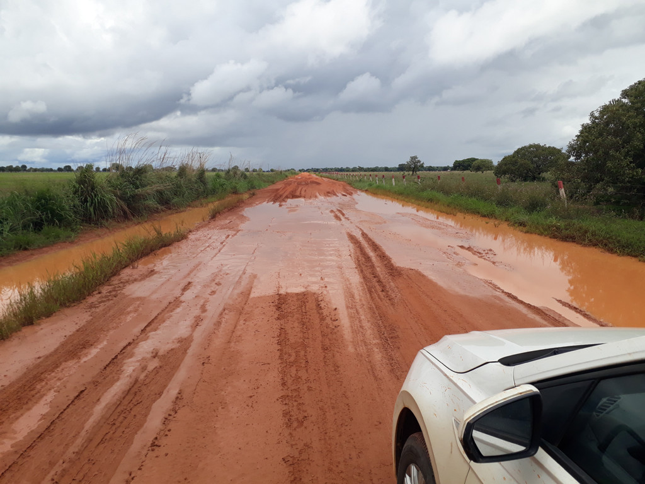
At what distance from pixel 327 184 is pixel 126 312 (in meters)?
33.0

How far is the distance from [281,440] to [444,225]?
11.4m

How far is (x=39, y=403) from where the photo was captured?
3598mm

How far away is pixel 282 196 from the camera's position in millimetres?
25062

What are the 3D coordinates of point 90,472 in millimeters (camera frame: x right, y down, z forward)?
(-1687, 1673, 2781)

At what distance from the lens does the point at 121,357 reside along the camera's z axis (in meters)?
4.43

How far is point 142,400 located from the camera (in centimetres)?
362

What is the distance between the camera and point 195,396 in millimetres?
3672

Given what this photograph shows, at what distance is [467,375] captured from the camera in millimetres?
1851

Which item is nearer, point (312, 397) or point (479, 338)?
point (479, 338)

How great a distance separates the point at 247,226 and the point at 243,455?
35.5ft

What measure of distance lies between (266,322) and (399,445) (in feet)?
10.6

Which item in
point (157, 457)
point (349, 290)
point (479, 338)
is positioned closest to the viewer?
point (479, 338)

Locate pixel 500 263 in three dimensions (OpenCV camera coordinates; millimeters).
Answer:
(3949, 482, 8492)

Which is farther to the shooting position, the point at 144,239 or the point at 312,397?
the point at 144,239

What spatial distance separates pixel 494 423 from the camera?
140cm

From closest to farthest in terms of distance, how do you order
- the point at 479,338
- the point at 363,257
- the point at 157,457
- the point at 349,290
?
1. the point at 479,338
2. the point at 157,457
3. the point at 349,290
4. the point at 363,257

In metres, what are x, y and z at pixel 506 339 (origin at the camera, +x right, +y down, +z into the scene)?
(1.03, 0.55, 2.15)

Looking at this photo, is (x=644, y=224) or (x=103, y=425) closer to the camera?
(x=103, y=425)

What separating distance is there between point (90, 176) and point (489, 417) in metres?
16.3

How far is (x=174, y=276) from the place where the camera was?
7.52 m

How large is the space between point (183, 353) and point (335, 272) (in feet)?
12.2

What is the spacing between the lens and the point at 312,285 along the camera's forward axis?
685 centimetres
